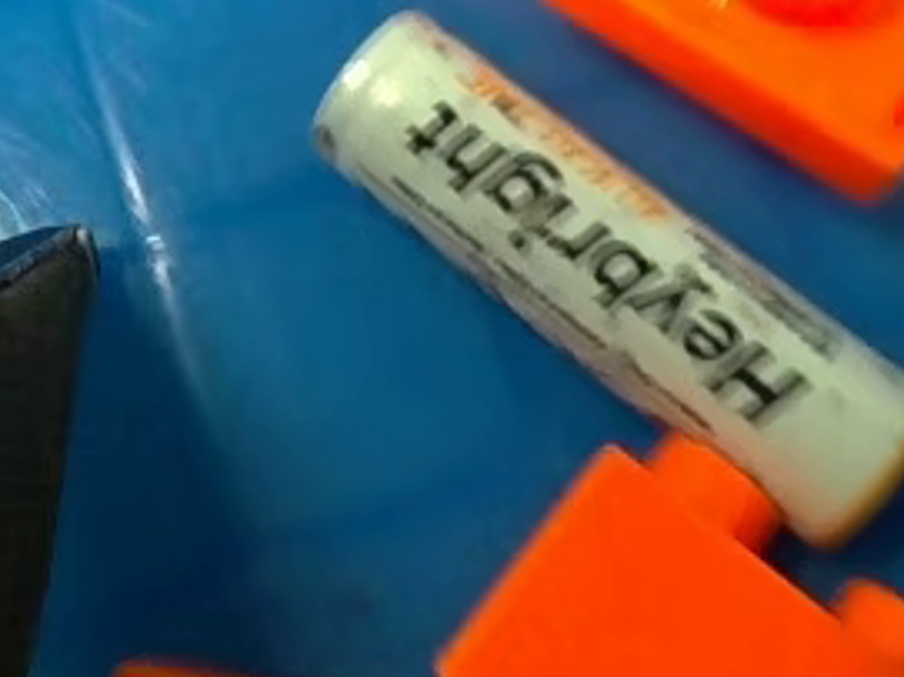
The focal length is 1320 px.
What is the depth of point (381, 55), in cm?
10.0
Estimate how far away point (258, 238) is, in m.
0.105
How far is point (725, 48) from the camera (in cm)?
9.8
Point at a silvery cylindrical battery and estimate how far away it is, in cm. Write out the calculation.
Pixel: (638, 288)
Edges: (351, 64), (894, 486)
Apparent size = sqrt((894 - 351)^2 + (486 - 64)^2) = 688 px
Actual size: about 4.9 cm
Depth = focal length * actual size / apparent size = 1320 * 4.9 / 688 = 9.4 cm
